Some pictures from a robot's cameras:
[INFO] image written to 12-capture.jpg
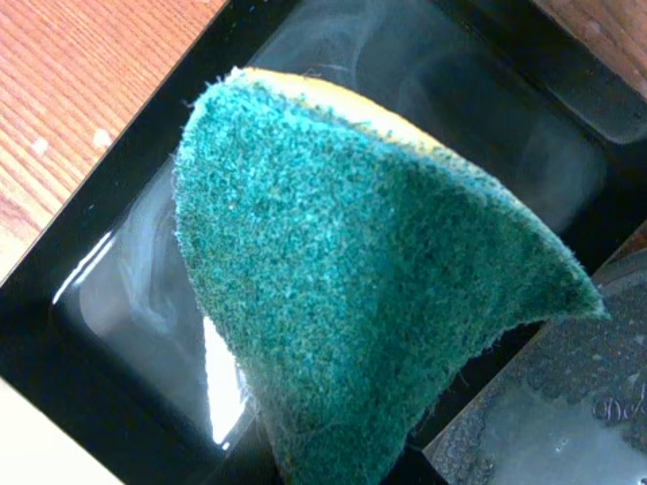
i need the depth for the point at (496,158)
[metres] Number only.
0.215
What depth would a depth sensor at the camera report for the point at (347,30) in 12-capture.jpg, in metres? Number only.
0.216
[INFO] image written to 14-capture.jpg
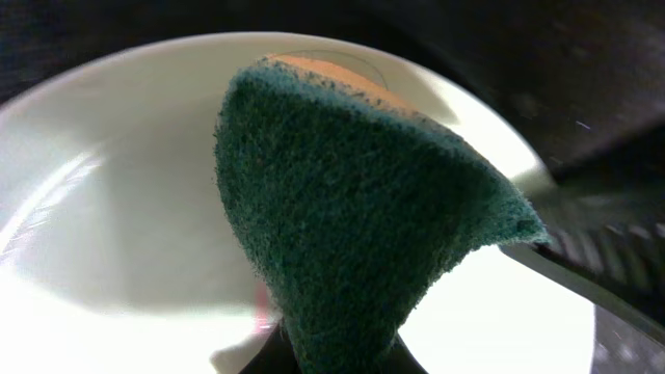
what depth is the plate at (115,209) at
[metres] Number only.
0.097
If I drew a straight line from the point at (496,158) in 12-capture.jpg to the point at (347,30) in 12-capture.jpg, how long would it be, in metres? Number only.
0.097
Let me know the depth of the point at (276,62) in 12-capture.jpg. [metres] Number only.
0.219
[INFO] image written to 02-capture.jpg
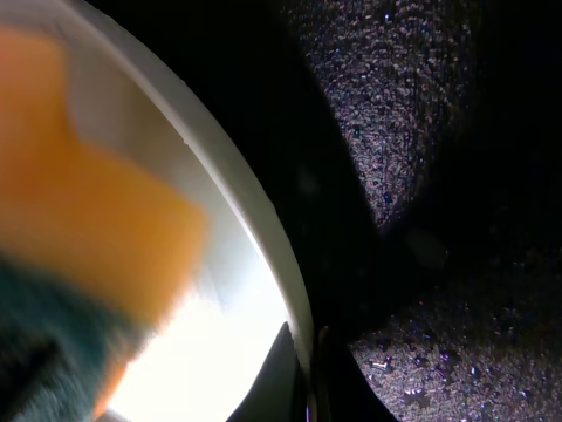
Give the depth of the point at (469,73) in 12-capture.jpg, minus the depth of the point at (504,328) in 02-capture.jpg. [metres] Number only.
0.137
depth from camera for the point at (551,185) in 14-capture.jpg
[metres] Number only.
0.080
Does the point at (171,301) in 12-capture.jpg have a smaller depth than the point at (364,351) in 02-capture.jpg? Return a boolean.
false
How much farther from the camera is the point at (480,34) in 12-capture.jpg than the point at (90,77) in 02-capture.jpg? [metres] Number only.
0.114
